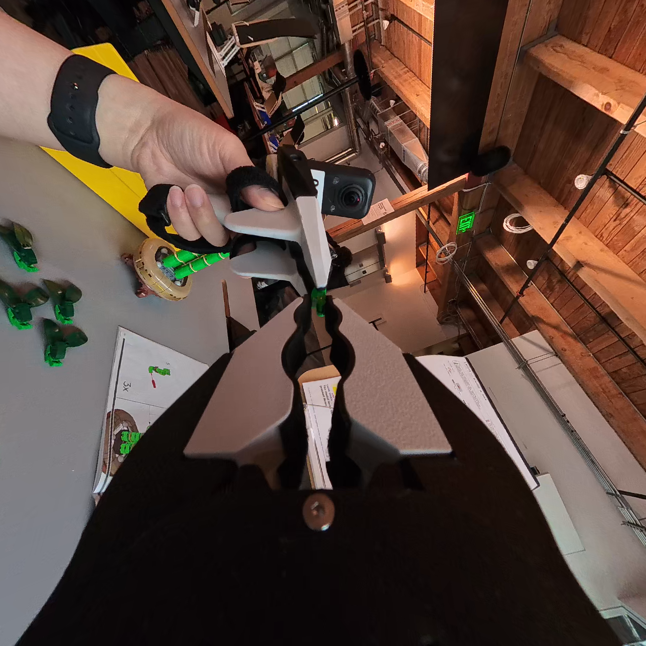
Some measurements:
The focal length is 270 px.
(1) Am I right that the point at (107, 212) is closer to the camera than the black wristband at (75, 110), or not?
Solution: no
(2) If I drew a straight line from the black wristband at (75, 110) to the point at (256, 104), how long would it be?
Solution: 491 cm
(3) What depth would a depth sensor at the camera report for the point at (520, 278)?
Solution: 400 cm
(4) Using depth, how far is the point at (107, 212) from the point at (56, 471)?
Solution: 37 cm
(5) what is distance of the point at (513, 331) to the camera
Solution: 491 cm
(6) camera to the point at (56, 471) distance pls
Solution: 24 cm
